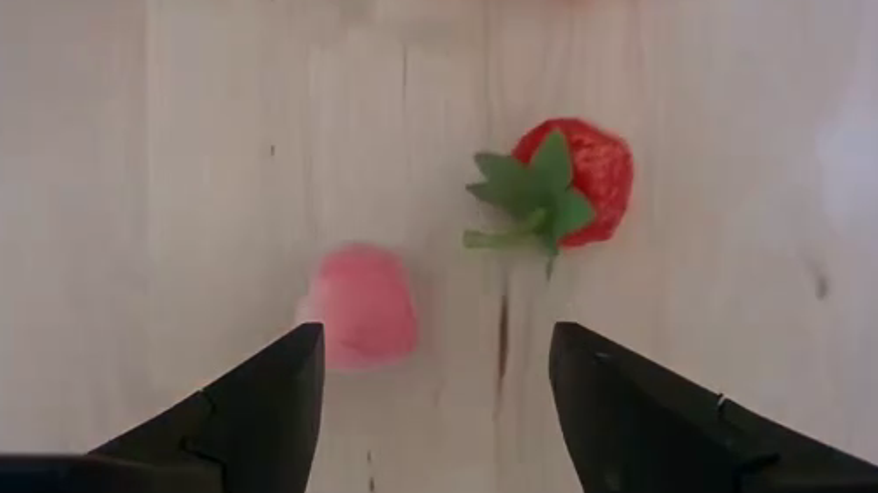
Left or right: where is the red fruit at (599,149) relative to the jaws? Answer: right
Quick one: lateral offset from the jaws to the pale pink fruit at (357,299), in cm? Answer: left: 1.3
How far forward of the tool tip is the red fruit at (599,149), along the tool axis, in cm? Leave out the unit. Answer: 3.2
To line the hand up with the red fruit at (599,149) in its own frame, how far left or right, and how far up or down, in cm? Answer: right: 4.1, up: 3.4
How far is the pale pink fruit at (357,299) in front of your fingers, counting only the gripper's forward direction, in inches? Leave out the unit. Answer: 0.8
